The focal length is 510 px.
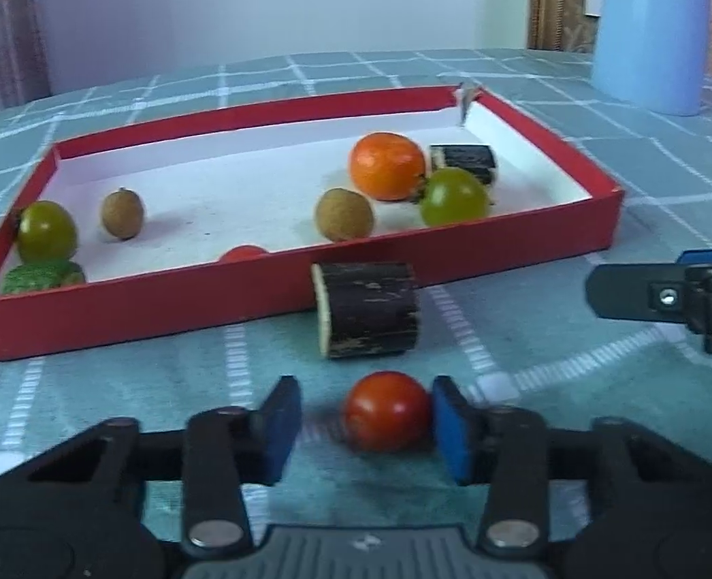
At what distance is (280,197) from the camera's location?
0.965 ft

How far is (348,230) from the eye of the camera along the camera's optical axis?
24.1 centimetres

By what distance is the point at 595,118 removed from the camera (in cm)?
44.0

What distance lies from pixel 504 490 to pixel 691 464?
3.4 cm

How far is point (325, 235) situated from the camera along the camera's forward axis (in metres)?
0.247

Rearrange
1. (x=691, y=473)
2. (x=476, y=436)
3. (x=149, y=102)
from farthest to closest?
(x=149, y=102) → (x=476, y=436) → (x=691, y=473)

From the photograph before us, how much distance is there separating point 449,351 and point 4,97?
4.313 feet

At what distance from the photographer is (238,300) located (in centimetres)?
19.7

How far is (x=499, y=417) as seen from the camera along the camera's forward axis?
0.332ft

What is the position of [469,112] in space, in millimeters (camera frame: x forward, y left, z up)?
(380, -90, 140)

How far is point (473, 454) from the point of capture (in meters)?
0.094

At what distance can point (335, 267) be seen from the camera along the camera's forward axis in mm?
183

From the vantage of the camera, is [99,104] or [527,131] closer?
[527,131]

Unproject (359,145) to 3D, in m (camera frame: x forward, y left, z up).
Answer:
(0.284, -0.002, 0.083)

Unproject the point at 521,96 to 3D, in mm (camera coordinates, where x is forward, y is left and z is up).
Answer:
(482, -173, 200)

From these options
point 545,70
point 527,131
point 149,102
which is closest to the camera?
point 527,131

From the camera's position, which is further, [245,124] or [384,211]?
[245,124]

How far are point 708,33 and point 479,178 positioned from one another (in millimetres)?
467

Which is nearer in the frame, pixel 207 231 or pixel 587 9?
pixel 207 231

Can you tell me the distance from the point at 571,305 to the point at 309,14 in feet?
3.492

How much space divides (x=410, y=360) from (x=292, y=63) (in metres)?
0.533

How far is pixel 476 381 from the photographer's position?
0.593 ft

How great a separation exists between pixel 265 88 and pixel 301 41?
0.695 metres
